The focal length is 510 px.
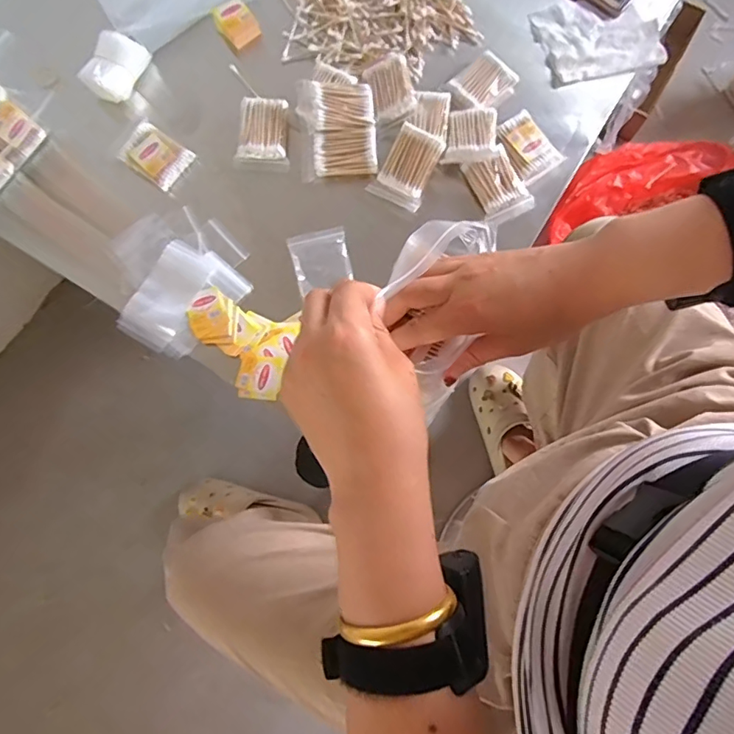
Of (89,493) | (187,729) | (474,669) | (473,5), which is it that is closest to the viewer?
(474,669)

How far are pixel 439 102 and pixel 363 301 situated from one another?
17.00 inches

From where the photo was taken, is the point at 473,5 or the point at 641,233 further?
the point at 473,5

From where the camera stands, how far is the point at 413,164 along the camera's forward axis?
598 mm

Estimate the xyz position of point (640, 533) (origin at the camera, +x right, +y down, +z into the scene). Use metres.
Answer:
(0.152, 0.093, 0.286)

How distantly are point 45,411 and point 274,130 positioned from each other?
746 mm

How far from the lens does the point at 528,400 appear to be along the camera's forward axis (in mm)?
873

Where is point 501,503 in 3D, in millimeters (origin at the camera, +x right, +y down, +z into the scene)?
(121, 123, 459)

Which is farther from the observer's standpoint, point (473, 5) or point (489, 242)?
point (473, 5)

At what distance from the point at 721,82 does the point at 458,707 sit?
4.597 feet

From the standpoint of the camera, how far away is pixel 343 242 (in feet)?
1.948

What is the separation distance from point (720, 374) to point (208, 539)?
1.654 feet

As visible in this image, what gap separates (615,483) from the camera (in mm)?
331

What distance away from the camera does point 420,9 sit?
0.653 meters

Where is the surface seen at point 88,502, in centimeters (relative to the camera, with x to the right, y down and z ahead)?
(-53.8, 26.1, 98.8)

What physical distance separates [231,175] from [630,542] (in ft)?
1.851

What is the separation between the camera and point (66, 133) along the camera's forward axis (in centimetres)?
64.7

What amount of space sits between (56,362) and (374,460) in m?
0.964

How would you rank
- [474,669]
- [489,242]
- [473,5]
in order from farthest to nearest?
[473,5], [489,242], [474,669]

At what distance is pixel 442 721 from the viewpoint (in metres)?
0.244

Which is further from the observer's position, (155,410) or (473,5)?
(155,410)

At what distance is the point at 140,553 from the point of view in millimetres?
974

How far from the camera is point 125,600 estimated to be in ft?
3.121
